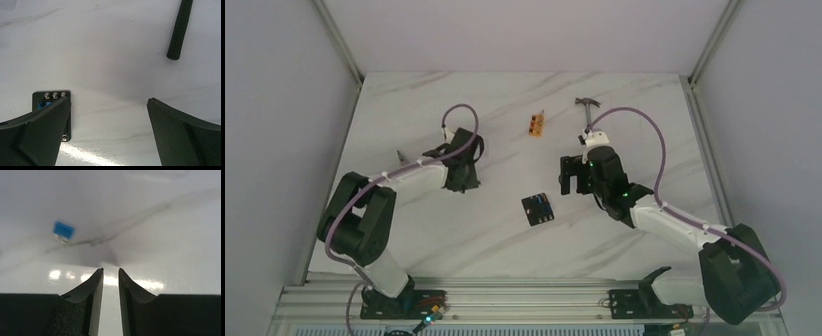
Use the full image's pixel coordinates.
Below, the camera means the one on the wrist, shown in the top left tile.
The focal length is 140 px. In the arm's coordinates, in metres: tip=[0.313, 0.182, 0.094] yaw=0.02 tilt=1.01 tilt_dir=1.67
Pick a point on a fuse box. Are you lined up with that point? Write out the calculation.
Fuse box: at (51, 98)
Where the gripper would land if lowered vertically: (114, 100)
Gap right in the image ≈ -0.108 m
Gap up in the image ≈ 0.004 m
Image right, in the arm's axes = (cos(yaw), sin(yaw)) = (cos(0.02), sin(0.02)) = (1.000, 0.020)
Image up, in the arm's axes = (-sin(yaw), cos(yaw)) = (-0.020, 1.000)
Move = gap right × image right + gap up × image up = -0.108 × (1.000, 0.020) + 0.004 × (-0.020, 1.000) = (-0.108, 0.002) m
Target = tip + move = (0.313, 0.182) + (-0.108, 0.002) = (0.205, 0.184) m
Distance to move = √((-0.108)² + 0.002²) = 0.108 m
Lined up (within 0.02 m)? 0.108 ≥ 0.02, so no
